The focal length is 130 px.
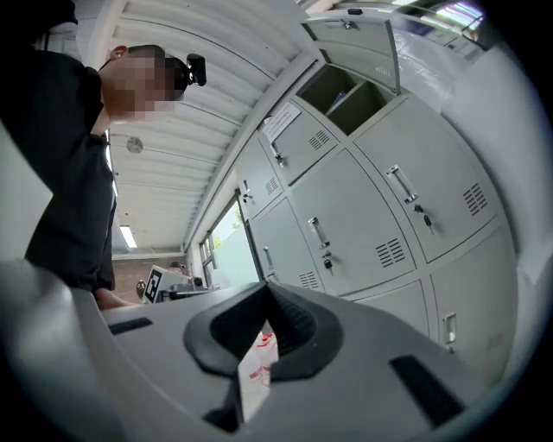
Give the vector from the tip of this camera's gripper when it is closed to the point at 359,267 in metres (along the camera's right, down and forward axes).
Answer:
(0.268, 0.088, 0.228)

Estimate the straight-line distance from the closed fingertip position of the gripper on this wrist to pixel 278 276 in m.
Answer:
0.504

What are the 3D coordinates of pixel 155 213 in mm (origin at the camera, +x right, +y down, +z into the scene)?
(-2513, -137, 2252)

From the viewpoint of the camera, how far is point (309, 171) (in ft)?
1.546

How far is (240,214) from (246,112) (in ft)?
4.784

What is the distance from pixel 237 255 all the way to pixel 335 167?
6.940 feet

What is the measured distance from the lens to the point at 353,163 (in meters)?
0.357

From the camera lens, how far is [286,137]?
0.554m

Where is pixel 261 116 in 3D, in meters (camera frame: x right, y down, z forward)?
(-0.129, -1.234, 1.321)

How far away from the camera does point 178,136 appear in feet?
4.273

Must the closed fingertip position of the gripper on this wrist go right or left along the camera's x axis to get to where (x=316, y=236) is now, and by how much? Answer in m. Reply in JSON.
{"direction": "right", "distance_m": 0.162}

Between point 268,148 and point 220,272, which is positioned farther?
point 220,272

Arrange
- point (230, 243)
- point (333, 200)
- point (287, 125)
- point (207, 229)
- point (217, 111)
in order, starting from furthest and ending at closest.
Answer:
point (207, 229) → point (230, 243) → point (217, 111) → point (287, 125) → point (333, 200)

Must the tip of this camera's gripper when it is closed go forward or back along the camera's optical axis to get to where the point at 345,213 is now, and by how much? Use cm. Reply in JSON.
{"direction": "forward", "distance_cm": 27.0}

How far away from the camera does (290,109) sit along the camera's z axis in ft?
1.756

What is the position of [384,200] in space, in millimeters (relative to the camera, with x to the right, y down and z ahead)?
(312, -54, 298)

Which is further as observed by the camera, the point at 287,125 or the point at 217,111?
the point at 217,111

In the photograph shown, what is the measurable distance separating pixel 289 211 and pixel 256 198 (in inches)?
9.52

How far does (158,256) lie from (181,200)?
2533mm

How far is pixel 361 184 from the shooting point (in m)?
0.342

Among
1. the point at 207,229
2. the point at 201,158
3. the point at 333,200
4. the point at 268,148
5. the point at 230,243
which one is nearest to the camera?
the point at 333,200

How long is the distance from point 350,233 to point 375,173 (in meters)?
0.194

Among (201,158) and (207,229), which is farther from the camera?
(207,229)

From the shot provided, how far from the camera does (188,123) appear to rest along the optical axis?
4.021 ft

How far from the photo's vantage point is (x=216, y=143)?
5.334 ft

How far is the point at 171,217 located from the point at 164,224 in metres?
0.370

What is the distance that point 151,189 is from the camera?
1759 millimetres
